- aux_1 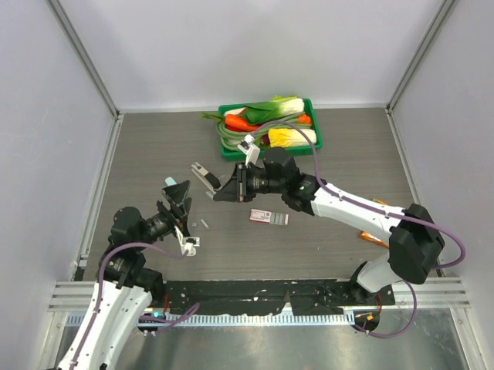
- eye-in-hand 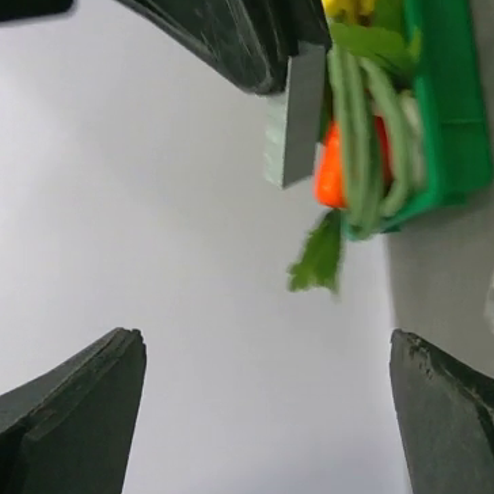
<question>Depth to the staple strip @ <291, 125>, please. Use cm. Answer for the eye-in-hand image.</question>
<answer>12.9</answer>
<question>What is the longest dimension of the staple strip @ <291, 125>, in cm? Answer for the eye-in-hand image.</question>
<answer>3.4</answer>
